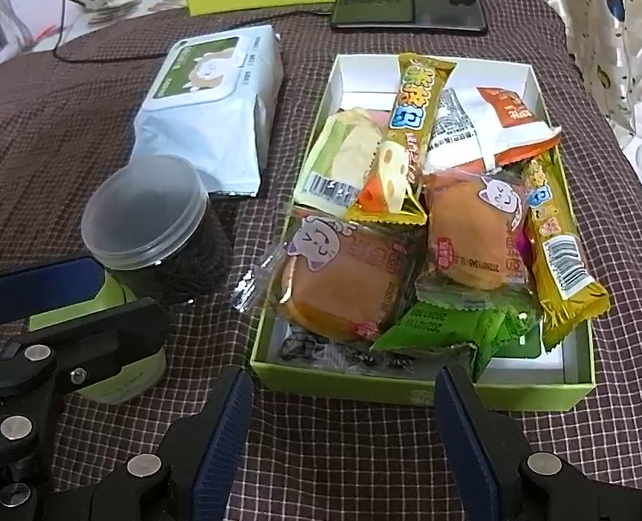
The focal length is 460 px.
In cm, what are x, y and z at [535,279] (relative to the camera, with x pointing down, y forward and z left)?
(0.9, 18.9, -9.6)

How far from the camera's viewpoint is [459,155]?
0.232 metres

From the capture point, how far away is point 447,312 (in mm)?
183

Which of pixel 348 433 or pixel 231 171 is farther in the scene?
pixel 231 171

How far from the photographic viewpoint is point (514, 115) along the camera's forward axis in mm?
225

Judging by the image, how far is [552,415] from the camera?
0.186 meters

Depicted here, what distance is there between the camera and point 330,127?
9.53 inches

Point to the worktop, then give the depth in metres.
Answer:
(386,503), 0.175 metres

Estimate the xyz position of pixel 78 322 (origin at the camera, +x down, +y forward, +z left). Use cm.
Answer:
(1.7, 11.3, 6.7)

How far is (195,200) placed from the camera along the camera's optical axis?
0.214 metres

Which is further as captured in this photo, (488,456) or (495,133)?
(495,133)

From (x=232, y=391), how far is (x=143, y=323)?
1.64 inches

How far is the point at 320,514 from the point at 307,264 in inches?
4.32

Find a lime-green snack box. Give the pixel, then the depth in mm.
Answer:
[415,393], 185 mm

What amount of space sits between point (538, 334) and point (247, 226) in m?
0.176

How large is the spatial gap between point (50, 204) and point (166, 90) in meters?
0.145

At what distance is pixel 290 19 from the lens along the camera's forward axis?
0.447 meters

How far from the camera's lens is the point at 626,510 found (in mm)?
60

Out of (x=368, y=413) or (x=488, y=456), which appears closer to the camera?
(x=488, y=456)
